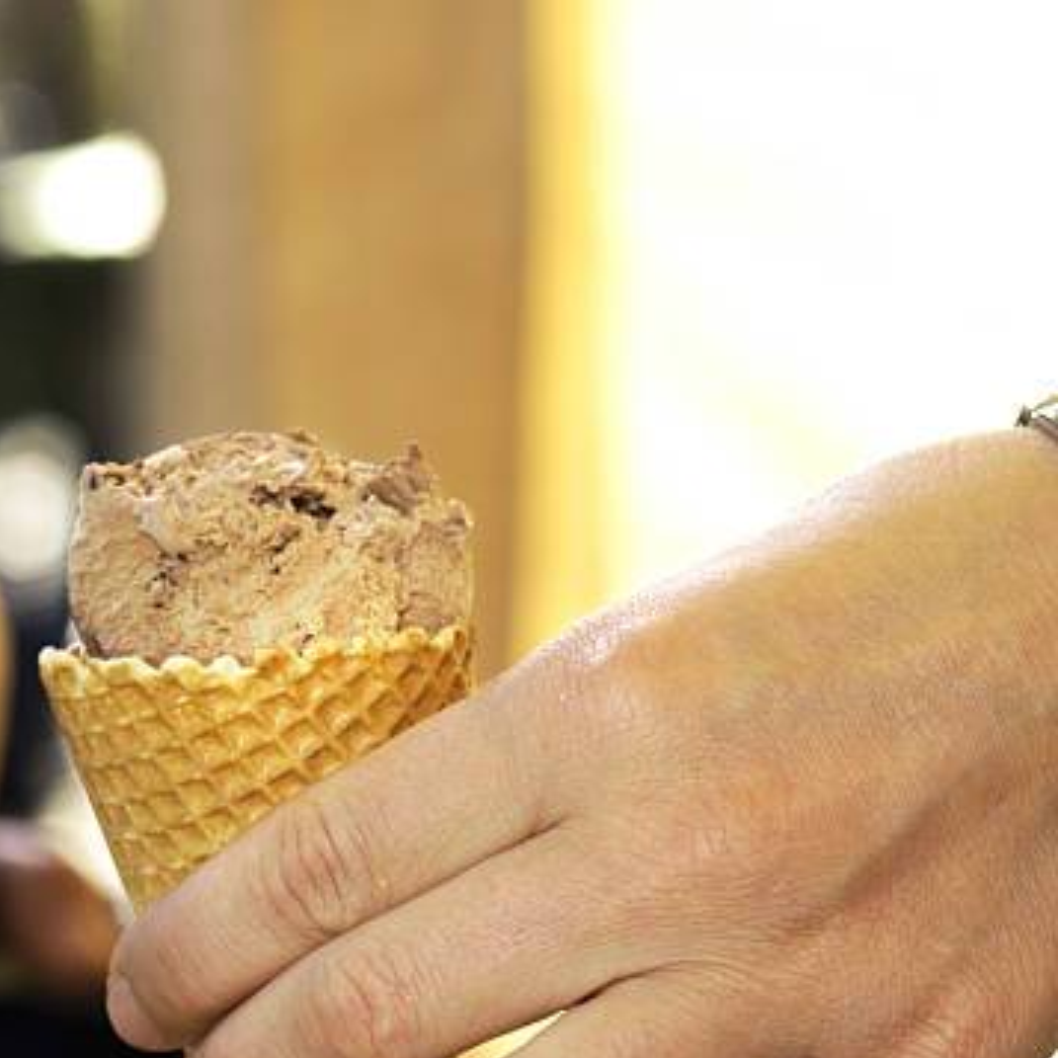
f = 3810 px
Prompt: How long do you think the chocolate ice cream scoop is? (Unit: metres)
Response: 0.056 m

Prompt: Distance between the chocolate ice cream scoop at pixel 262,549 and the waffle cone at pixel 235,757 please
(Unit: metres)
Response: 0.029 m

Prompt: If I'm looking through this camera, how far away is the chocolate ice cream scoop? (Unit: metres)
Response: 0.532 m

